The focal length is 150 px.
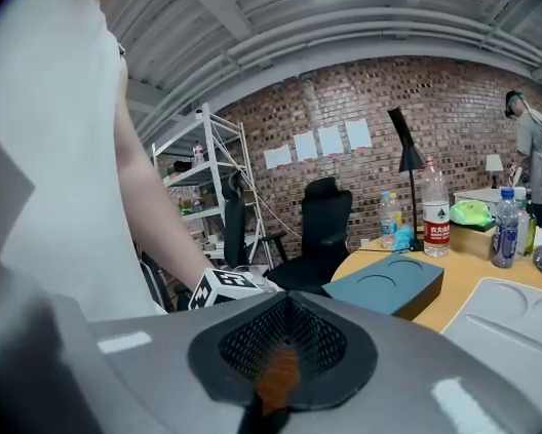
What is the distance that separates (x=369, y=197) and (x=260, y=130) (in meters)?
1.414

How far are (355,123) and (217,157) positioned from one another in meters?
1.651

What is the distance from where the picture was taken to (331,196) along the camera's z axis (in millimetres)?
1234

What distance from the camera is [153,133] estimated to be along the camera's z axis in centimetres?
227.9

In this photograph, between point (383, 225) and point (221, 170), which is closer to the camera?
point (383, 225)

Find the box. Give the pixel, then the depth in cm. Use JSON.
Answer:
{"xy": [388, 281], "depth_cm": 26.3}

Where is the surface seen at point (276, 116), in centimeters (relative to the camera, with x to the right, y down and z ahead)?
(4.6, -113.1, 156.8)

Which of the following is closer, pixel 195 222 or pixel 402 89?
pixel 402 89

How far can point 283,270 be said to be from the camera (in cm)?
118.4

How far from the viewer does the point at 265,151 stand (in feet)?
5.600

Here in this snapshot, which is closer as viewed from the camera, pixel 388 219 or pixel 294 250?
pixel 388 219

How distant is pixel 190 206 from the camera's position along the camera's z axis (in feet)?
5.559

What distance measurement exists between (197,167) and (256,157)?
713 mm

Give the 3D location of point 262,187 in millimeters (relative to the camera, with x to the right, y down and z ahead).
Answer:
(-105, -351, 1815)

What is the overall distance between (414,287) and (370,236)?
1.460m

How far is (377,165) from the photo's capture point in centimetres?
128.6

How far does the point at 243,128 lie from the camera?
5.758 ft

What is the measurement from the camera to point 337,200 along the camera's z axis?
3.900 feet
